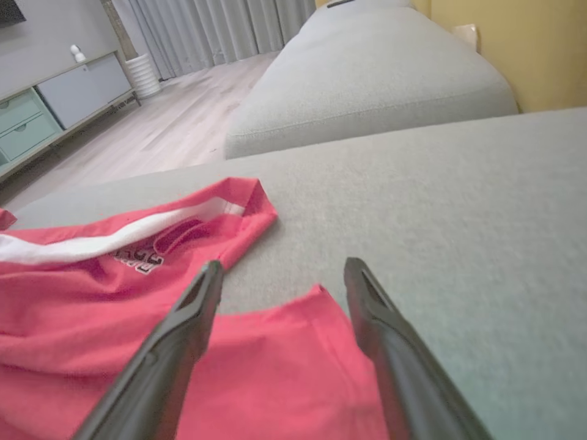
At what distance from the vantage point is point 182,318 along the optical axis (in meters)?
0.08

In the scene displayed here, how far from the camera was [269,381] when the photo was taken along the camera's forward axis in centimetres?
14.6

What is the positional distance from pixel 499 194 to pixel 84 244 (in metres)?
0.32

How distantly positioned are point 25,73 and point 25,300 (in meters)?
3.01

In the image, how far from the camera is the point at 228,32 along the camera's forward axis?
351.1 centimetres

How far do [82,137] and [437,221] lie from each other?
313.3 centimetres

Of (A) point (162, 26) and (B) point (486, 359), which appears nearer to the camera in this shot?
(B) point (486, 359)

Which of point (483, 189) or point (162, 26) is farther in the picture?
point (162, 26)

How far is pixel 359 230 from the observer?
0.23 metres

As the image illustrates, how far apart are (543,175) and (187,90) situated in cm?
324.3

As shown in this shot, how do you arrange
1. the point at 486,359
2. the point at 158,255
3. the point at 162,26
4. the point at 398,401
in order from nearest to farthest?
the point at 398,401
the point at 486,359
the point at 158,255
the point at 162,26

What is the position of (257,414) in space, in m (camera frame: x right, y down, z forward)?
(-0.017, 0.094, 0.137)

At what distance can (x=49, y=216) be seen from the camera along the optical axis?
1.376ft

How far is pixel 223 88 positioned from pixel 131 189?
8.228 ft

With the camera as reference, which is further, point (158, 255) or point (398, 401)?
point (158, 255)

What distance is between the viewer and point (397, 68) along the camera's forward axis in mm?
616

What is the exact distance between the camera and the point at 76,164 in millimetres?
1998

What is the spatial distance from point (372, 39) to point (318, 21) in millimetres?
824

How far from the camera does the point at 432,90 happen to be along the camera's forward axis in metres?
0.55

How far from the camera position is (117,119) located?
2781mm

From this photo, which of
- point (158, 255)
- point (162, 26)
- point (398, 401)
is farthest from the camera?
point (162, 26)

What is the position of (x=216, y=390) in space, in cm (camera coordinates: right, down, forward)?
(-4.0, 8.9, 14.7)

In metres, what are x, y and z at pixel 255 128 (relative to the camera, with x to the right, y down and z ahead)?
(-0.078, -0.185, 0.621)
